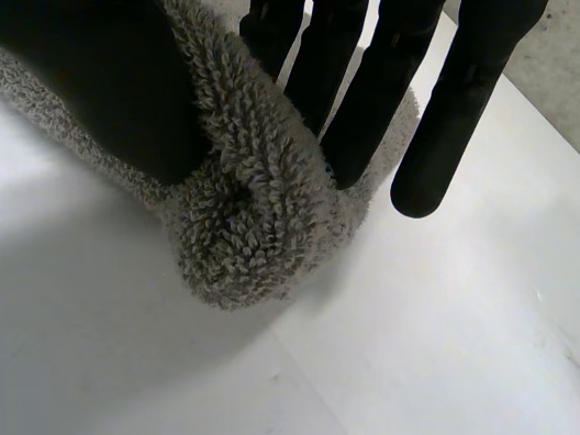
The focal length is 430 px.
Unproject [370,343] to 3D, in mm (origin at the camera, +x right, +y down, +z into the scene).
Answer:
(32, 50, 173)

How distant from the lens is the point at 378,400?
0.528ft

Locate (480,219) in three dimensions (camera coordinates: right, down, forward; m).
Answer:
(0.123, 0.001, 0.281)

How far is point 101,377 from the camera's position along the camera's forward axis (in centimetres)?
11.5

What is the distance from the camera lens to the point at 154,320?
13.0cm

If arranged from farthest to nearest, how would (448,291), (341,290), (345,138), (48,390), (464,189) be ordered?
(464,189) → (448,291) → (341,290) → (345,138) → (48,390)

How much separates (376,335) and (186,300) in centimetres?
8.1

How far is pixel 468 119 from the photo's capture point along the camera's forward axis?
11.6 cm

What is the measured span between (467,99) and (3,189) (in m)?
0.134

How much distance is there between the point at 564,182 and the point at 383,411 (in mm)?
369

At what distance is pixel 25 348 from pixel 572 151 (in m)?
0.589

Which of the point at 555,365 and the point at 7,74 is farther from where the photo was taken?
the point at 555,365

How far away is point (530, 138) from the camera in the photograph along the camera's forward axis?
446mm

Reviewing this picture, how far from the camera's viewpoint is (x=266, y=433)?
13.1cm

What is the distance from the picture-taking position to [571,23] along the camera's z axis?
49.6 centimetres

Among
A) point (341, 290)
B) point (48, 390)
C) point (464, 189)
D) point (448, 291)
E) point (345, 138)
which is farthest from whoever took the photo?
point (464, 189)

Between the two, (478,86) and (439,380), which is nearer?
(478,86)

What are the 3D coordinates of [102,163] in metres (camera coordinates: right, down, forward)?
(-0.062, -0.018, 0.140)

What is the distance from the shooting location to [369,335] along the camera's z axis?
0.575 feet

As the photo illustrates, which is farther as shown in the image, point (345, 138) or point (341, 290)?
point (341, 290)

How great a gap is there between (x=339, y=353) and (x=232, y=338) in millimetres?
44

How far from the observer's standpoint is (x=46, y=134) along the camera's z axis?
0.141 m

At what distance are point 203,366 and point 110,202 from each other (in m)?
0.060
